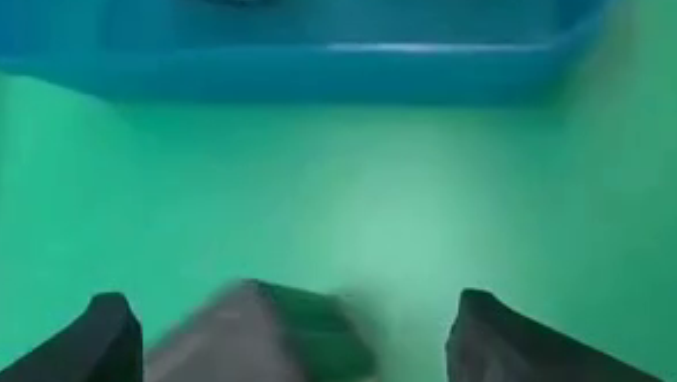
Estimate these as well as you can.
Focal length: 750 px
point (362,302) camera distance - 244mm
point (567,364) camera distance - 84mm
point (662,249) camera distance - 229mm
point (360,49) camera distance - 183mm
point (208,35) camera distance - 268mm
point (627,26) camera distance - 242mm
